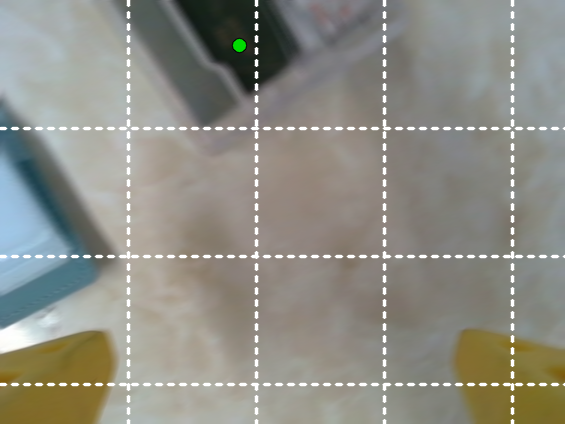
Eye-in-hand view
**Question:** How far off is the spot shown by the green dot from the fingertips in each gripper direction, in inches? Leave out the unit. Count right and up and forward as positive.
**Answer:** (-0.7, 2.9, 3.3)

